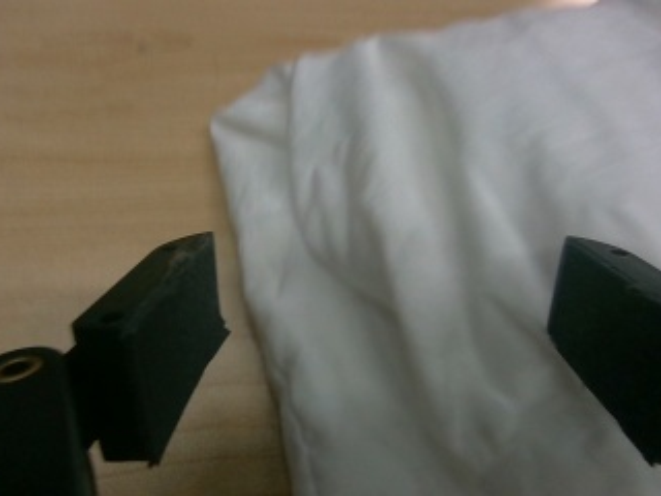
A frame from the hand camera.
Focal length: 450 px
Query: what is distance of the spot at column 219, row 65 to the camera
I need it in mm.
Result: 203 millimeters.
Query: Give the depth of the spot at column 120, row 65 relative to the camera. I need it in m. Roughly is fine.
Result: 0.19 meters.
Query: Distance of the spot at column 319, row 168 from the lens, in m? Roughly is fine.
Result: 0.18 meters.
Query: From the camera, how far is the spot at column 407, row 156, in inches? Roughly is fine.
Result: 7 inches.
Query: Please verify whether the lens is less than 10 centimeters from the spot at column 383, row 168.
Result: No.
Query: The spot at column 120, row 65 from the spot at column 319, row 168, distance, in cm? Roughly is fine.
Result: 10 centimeters.
